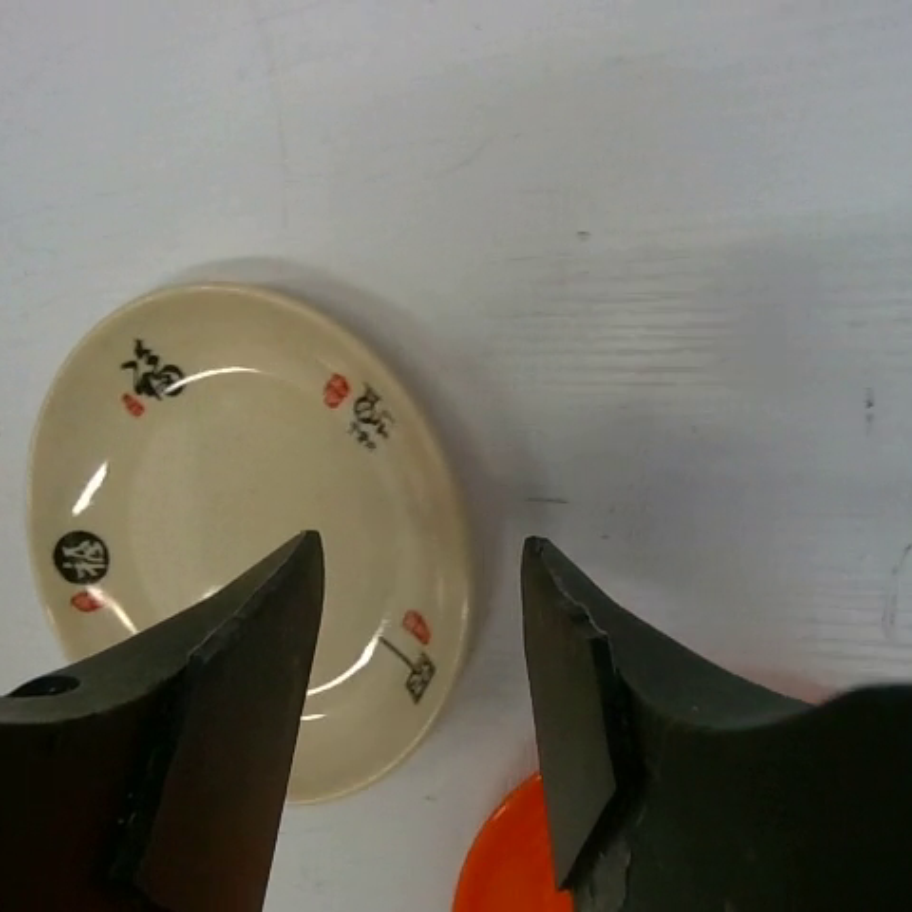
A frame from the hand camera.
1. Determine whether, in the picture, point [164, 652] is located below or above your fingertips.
Point [164, 652] appears below the fingertips in the picture.
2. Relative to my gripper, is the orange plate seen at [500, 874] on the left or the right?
Looks like right.
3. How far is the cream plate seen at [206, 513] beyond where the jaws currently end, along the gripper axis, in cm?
Approximately 5.1 centimetres.
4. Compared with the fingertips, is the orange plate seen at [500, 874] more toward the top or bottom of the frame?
The orange plate seen at [500, 874] is closer to the bottom edge than the fingertips.
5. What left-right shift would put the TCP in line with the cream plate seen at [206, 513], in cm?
About 6.9 centimetres left.
